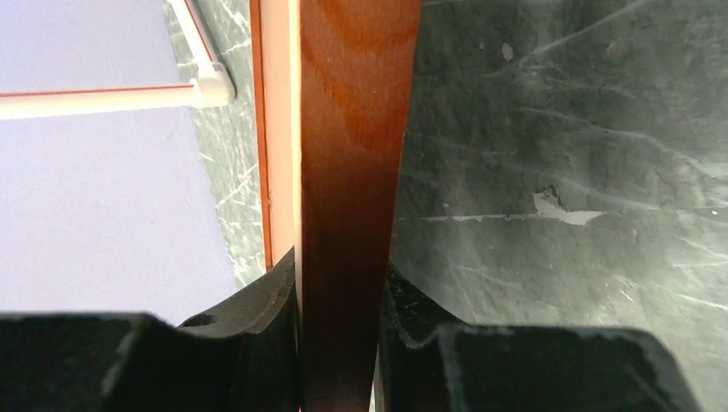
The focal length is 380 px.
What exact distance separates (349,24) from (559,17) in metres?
0.15

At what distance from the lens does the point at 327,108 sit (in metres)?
0.07

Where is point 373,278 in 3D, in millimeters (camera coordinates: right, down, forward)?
(2, 17, 90)

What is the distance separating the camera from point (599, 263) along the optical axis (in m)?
0.18

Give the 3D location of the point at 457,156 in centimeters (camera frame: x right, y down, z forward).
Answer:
(5.5, -3.0, 22.7)

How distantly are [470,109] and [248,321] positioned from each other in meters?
0.18

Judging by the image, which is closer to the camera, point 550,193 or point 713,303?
point 713,303

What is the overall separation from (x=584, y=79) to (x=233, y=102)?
1.352ft

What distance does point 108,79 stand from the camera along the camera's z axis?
56.8cm

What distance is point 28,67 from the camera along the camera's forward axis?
0.51 meters

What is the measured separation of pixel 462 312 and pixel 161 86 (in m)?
0.38

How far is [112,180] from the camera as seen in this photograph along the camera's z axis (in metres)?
0.57

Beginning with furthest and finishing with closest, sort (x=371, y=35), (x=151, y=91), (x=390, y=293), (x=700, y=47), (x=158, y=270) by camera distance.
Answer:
1. (x=158, y=270)
2. (x=151, y=91)
3. (x=700, y=47)
4. (x=390, y=293)
5. (x=371, y=35)

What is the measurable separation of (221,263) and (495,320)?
1.766ft

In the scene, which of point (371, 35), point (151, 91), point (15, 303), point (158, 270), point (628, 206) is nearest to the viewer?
point (371, 35)

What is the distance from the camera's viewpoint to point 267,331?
2.74 inches

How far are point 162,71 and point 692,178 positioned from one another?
688 mm

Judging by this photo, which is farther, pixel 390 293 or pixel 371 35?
pixel 390 293

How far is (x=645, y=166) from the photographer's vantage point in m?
0.16

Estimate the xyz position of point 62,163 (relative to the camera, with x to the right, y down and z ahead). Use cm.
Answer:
(-42.9, -6.1, 53.0)

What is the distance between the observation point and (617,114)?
6.25 inches

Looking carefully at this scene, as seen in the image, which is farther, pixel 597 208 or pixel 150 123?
pixel 150 123

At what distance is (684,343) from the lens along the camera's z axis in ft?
0.53
